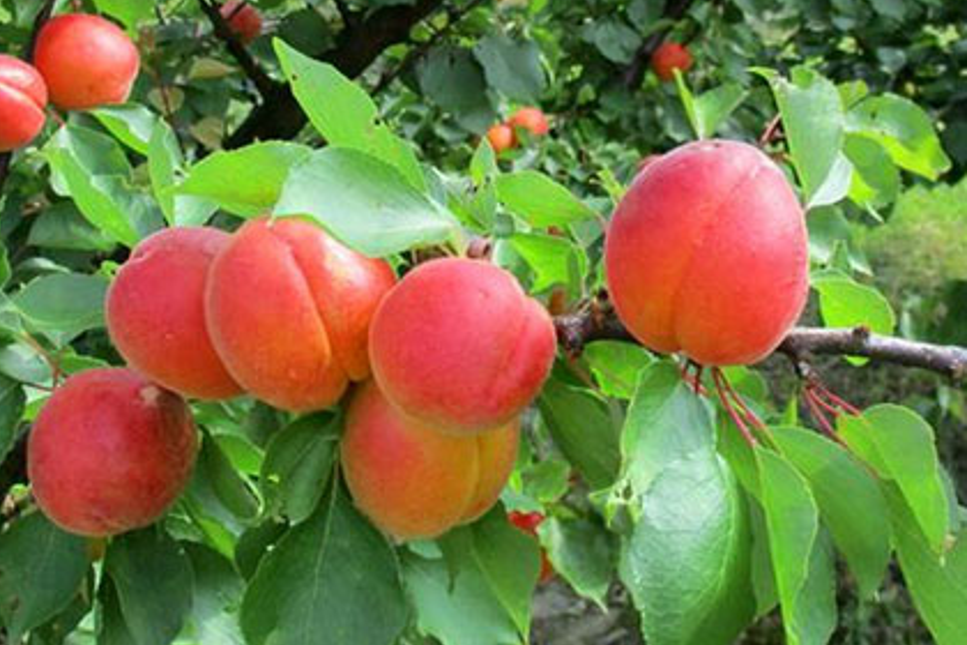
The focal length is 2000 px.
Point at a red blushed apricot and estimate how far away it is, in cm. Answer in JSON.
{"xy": [710, 254], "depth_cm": 48.9}
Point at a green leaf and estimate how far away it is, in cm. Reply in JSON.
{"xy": [797, 560], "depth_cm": 48.0}
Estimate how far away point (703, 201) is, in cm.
49.7
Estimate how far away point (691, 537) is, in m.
0.49
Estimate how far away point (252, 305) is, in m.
0.49
